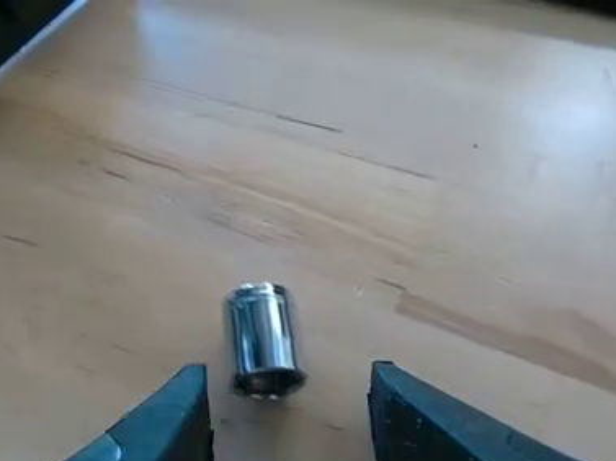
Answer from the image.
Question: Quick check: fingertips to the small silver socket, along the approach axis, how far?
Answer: ~7 millimetres.

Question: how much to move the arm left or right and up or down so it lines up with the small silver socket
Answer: Left by 6 millimetres, then up by 7 millimetres.

